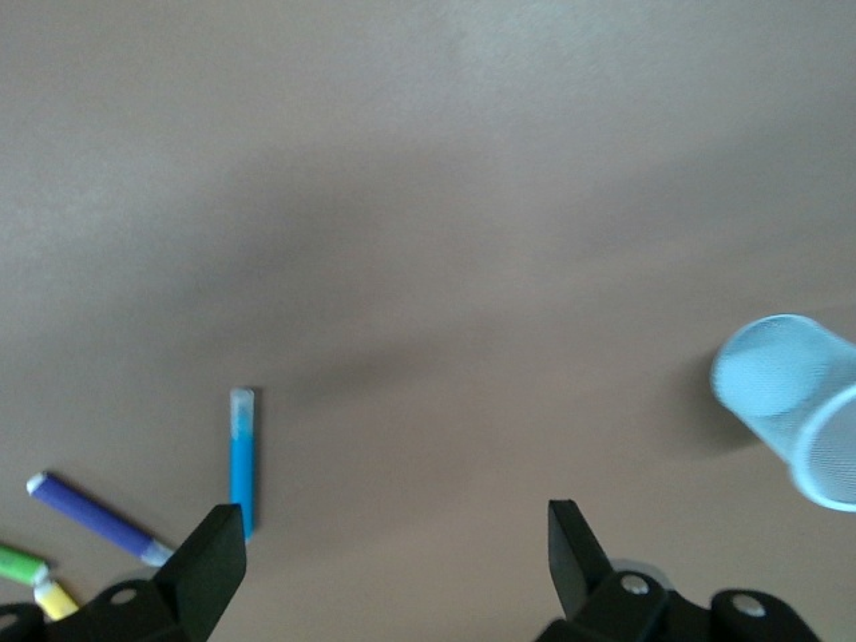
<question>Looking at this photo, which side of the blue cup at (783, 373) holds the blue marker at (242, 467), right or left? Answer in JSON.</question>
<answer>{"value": "left"}</answer>
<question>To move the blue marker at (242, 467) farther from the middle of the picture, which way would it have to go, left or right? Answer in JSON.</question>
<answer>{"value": "left"}</answer>
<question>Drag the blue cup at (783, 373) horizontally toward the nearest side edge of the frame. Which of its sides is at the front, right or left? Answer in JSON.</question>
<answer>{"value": "right"}</answer>
